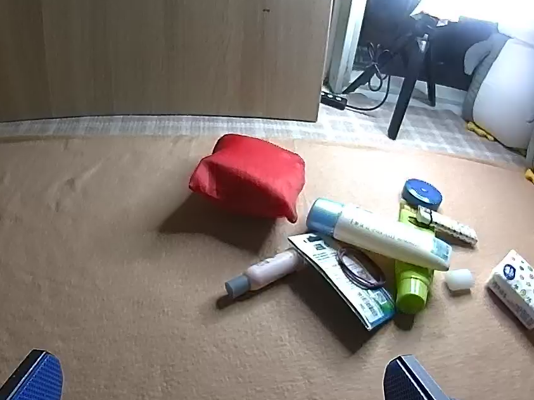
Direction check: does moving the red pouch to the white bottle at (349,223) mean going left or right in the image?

right

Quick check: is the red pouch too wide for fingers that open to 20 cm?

no

